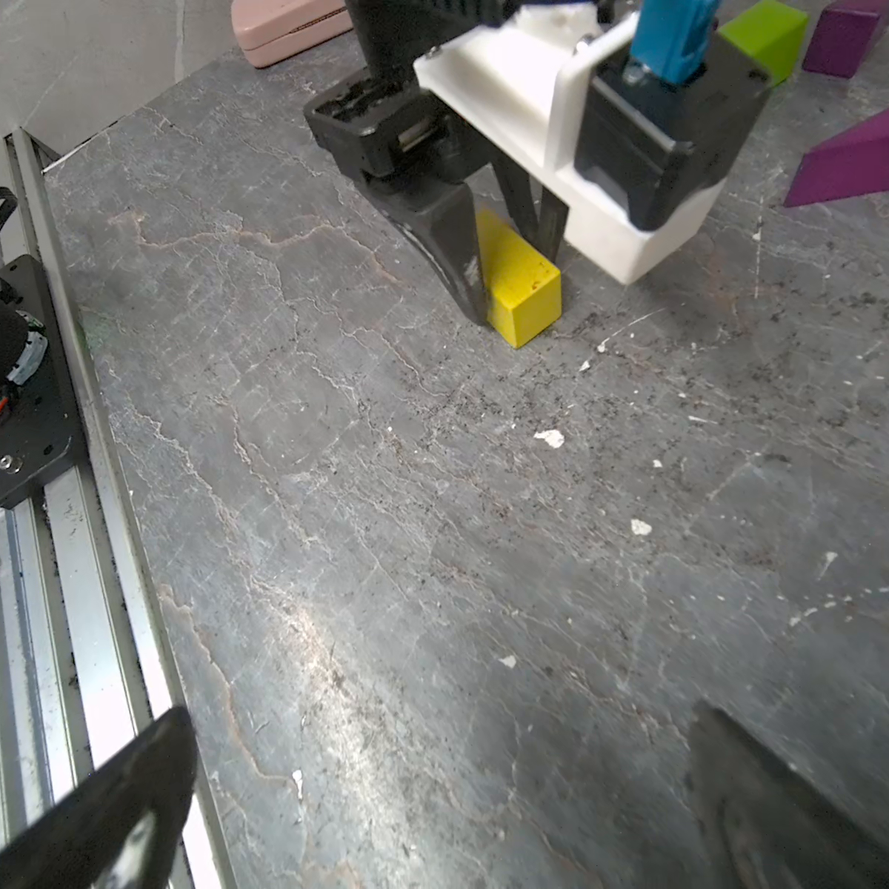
Is the metal rail @ <21, 538> still farther away than 20 cm along the line the tool tip is pointing? Nope.
If I wanted my jaws lined up with the metal rail @ <21, 538>, how far would I slide sideways? Use centimeters. Probably 23.4 cm to the left.
